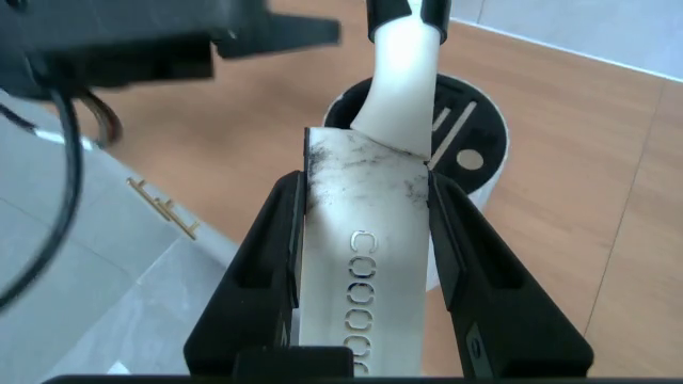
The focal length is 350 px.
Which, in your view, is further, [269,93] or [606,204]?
[269,93]

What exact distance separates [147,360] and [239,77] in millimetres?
1113

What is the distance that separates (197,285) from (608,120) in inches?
53.49

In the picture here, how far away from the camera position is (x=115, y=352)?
4.210 ft

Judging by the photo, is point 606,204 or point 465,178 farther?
point 606,204

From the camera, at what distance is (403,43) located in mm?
130

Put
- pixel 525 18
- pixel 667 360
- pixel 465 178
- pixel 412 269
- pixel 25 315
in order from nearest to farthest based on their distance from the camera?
pixel 412 269 → pixel 465 178 → pixel 667 360 → pixel 525 18 → pixel 25 315

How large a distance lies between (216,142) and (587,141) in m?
0.59

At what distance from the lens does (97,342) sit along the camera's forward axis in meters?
1.31

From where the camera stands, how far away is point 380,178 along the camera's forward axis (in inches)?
5.03

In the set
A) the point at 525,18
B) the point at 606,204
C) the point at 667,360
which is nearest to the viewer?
the point at 667,360

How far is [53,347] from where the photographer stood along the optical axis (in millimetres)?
1176

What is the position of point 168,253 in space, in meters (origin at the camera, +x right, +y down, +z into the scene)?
(-0.706, 0.254, 1.436)

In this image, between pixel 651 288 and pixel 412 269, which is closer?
pixel 412 269

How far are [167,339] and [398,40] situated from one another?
144.3cm

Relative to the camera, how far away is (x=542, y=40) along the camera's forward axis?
608mm

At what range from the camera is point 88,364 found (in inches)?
50.33

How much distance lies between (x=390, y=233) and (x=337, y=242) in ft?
0.06

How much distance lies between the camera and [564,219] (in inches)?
17.80

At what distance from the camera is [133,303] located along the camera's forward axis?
1.36 m

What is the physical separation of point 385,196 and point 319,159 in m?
0.03

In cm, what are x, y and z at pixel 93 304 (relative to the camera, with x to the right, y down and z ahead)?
(-84.9, 39.0, 119.6)

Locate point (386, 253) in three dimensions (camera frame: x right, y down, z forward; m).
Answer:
(0.017, 0.022, 0.126)
